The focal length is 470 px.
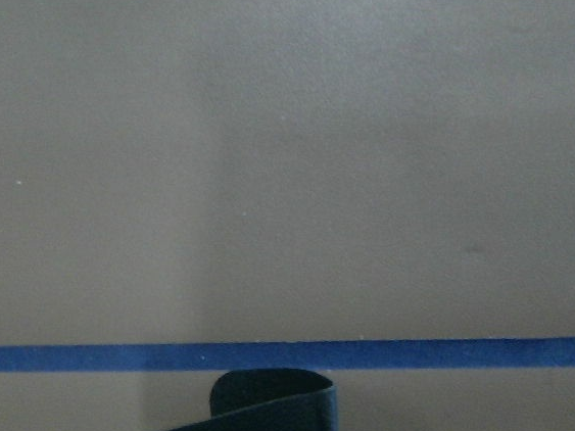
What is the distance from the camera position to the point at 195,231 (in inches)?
7.20

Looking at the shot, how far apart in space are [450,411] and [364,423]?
0.031m

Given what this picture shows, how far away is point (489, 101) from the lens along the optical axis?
17.2cm

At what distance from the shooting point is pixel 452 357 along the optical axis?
0.168 metres

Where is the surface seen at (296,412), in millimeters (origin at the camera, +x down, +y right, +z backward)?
(57, 3, -137)

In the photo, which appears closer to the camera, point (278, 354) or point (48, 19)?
point (278, 354)

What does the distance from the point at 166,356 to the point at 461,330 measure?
0.109 meters

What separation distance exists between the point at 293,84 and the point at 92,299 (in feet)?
0.377

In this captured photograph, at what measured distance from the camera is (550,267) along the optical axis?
0.165 m

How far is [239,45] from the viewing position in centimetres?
18.5

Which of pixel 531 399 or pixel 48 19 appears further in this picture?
pixel 48 19

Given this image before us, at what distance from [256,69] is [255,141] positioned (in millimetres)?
28

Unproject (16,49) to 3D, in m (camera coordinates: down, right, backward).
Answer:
(-0.069, -0.113, -0.197)

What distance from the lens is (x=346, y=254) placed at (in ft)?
0.574

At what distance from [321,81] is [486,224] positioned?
8.1cm

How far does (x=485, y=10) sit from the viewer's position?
174mm

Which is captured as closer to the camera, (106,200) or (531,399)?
(531,399)

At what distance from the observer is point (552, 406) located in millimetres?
162

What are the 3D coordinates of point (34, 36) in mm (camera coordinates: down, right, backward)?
(-74, -105, -196)

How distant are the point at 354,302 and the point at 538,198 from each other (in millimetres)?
75

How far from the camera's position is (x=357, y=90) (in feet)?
0.584
